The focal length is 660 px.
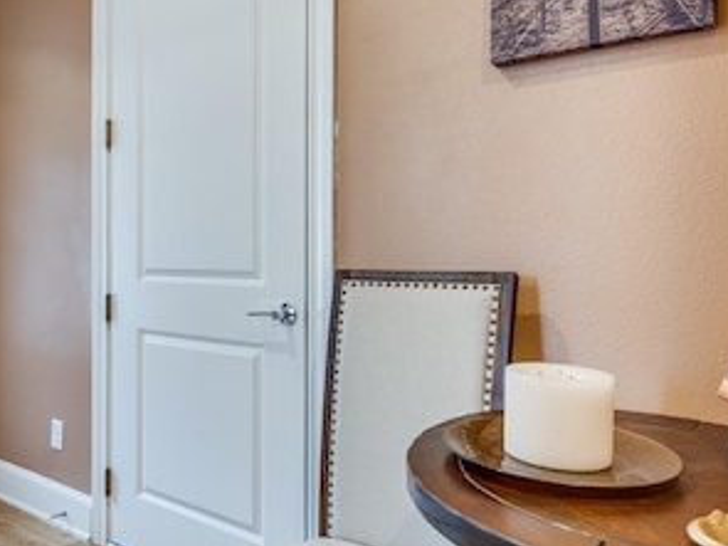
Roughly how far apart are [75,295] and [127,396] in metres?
0.48

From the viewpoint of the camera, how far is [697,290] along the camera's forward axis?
55.0 inches

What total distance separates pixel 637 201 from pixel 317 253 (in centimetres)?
76

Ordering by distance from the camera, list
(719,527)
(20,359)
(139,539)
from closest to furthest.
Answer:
(719,527)
(139,539)
(20,359)

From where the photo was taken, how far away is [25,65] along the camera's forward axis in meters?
2.51

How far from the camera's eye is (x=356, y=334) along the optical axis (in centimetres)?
154

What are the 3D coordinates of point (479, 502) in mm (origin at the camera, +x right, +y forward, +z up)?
(131, 870, -285)

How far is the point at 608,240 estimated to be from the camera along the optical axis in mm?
1469

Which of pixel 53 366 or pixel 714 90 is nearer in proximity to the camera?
pixel 714 90

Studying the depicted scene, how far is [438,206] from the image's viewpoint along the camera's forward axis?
164cm

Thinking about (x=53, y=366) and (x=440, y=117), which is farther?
(x=53, y=366)

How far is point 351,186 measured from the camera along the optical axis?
1764 millimetres

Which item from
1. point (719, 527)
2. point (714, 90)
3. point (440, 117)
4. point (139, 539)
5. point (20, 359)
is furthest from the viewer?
point (20, 359)

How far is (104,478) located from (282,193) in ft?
4.15

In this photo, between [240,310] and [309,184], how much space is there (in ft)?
1.44

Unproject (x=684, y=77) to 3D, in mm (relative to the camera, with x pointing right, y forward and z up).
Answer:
(583, 1405, 372)

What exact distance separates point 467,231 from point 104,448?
1.53 m

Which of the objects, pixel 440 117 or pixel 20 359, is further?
pixel 20 359

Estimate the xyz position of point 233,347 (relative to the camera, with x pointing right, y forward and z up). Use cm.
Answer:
(-41, 197, -23)

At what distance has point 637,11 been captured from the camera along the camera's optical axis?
141 centimetres

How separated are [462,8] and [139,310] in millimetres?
1367

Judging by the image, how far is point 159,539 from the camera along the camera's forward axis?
213 cm

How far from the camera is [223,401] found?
198 cm
